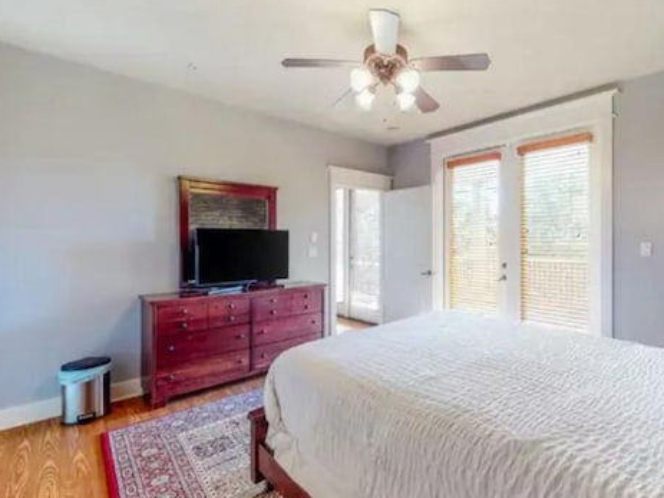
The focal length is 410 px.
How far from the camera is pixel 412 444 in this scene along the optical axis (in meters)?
1.30

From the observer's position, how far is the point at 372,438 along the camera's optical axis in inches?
56.8

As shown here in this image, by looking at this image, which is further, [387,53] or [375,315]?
[375,315]

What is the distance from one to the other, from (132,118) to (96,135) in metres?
0.30

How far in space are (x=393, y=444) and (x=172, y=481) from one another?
57.6 inches

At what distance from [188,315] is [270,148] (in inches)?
73.6

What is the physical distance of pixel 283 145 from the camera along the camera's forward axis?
437 cm

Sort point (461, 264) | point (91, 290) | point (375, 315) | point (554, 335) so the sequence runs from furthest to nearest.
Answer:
point (375, 315), point (461, 264), point (91, 290), point (554, 335)

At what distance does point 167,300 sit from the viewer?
3.27 metres

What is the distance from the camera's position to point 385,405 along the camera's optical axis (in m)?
1.45

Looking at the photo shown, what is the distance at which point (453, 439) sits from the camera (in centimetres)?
120

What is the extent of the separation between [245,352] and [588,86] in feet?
12.1

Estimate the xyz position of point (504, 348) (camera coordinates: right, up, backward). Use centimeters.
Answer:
(86, -49, -194)

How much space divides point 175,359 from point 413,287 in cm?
269

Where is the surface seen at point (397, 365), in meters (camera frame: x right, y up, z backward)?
(0.29, -0.50, -1.74)

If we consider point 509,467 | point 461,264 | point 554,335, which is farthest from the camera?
point 461,264

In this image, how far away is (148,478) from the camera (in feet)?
7.51

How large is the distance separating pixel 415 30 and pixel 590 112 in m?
1.88

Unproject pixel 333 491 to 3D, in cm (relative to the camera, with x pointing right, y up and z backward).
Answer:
(2, -94, -161)

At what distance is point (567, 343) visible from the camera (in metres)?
2.00

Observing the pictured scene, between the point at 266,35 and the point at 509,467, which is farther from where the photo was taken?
the point at 266,35

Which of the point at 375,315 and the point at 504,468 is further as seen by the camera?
the point at 375,315

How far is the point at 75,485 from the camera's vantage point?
2.28 m
